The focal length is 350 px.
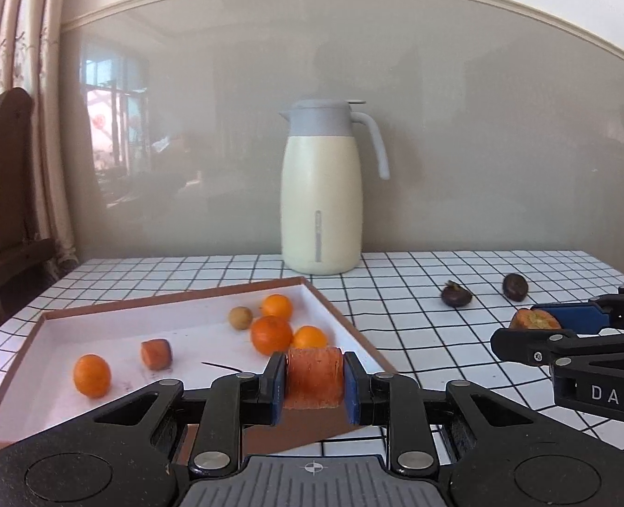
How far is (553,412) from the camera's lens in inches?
9.23

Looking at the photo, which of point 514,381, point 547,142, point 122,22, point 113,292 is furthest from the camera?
point 547,142

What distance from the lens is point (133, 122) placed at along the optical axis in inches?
23.81

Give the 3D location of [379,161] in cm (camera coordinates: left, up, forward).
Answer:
(-10.6, 14.5, 52.9)

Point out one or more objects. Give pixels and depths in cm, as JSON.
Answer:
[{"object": "orange chunk", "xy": [314, 376], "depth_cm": 12.6}, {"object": "shallow tray", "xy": [48, 370], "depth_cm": 28.4}]

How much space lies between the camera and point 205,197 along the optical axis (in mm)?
655

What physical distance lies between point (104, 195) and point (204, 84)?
1.037ft

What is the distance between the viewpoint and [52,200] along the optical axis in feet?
1.943

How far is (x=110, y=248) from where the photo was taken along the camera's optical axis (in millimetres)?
680

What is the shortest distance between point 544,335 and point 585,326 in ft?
0.139

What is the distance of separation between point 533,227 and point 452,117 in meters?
0.315

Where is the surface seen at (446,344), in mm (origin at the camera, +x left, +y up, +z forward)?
(-150, -100, 357)

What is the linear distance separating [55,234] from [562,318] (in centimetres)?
84.6

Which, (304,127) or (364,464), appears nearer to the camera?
(364,464)

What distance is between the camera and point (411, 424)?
7.2 centimetres

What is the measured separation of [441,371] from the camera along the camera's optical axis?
315mm

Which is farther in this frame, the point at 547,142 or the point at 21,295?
the point at 547,142

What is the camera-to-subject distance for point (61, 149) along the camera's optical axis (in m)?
0.609
